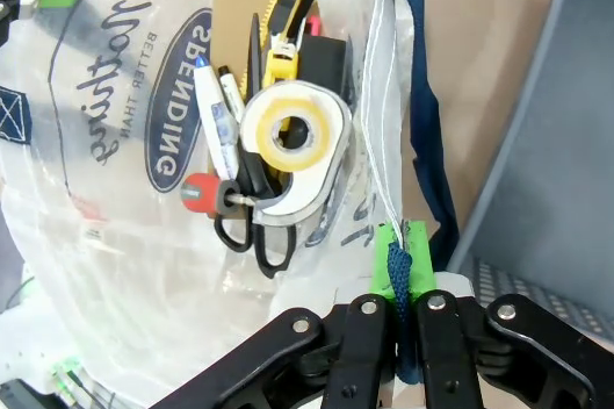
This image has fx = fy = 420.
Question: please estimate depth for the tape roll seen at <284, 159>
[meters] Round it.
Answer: 0.22 meters.

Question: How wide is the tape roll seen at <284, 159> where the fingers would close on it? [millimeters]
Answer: 36 millimeters.

